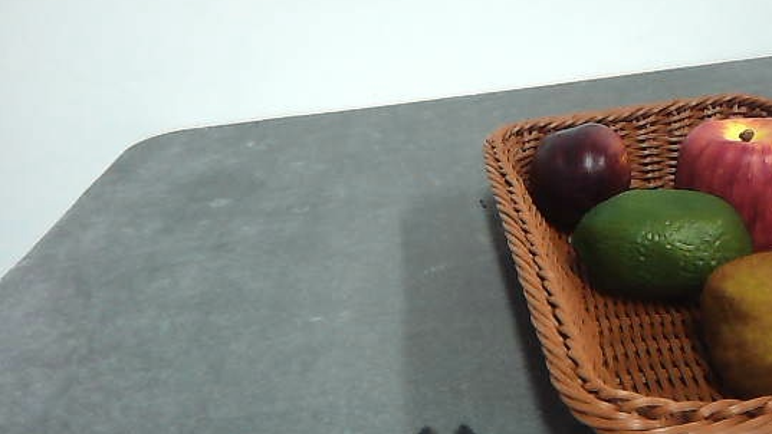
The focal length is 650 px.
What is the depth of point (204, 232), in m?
0.485
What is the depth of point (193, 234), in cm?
48.2
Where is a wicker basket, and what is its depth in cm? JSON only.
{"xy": [628, 368], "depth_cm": 29.5}
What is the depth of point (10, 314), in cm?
41.2
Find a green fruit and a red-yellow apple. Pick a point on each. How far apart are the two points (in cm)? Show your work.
Green fruit: pixel (651, 242), depth ≈ 30.6 cm
Red-yellow apple: pixel (756, 163), depth ≈ 32.6 cm
Offset across the image ≈ 7.1 cm
Depth offset = 32.6 − 30.6 = 2.0 cm
Total distance = √(offset across the image² + depth offset²) = √(7.1² + 2.0²) = 7.4 cm
